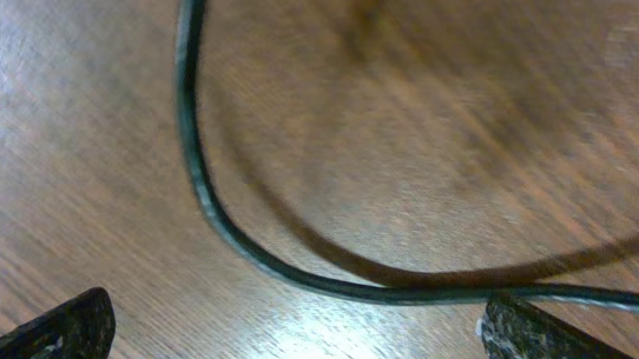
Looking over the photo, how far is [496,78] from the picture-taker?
0.110 m

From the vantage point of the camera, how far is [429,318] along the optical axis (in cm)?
13.5

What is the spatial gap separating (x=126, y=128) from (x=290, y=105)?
0.175 ft

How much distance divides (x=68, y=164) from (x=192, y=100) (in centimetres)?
5.0

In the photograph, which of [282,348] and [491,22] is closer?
[491,22]

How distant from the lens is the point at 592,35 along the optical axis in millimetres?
105

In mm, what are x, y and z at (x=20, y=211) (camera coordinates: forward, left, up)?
(129, 105, -11)

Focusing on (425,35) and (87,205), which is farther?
(87,205)

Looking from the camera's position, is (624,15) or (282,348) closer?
(624,15)

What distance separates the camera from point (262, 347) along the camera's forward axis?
0.466ft

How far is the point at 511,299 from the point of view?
3.46 inches

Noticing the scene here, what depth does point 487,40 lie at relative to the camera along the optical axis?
0.107 metres

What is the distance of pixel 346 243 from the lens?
127mm

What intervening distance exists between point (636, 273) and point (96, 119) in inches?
7.04

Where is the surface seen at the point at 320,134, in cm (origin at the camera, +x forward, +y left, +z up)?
(11.7, 0.0, 1.4)

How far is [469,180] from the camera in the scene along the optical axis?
11.9 centimetres

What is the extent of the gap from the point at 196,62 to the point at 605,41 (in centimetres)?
11.4

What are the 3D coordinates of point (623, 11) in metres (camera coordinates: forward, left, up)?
(0.103, -0.080, 0.045)

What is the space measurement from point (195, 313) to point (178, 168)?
0.055 metres

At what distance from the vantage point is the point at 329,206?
0.406ft

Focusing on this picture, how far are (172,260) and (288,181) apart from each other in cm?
5.1
